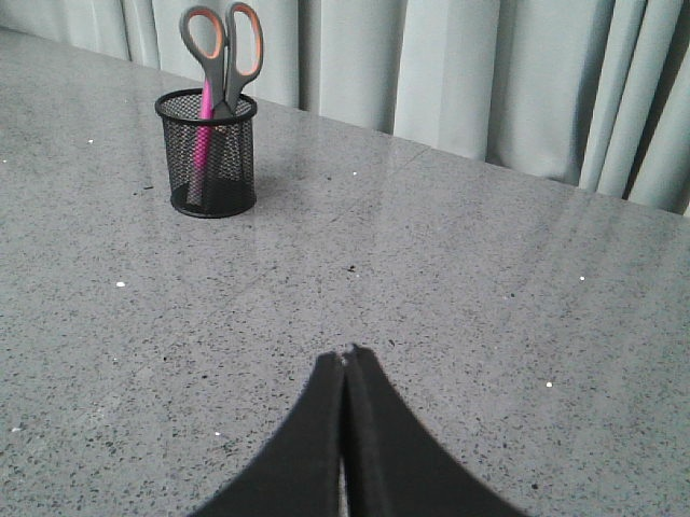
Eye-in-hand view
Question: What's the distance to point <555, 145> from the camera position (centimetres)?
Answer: Approximately 62.9cm

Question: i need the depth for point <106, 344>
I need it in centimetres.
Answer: Approximately 35.0cm

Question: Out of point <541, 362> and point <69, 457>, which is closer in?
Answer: Point <69, 457>

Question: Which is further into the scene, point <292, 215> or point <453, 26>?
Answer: Point <453, 26>

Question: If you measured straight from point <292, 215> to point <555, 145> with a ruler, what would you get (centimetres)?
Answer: Approximately 33.5cm

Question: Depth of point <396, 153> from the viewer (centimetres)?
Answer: Approximately 65.0cm

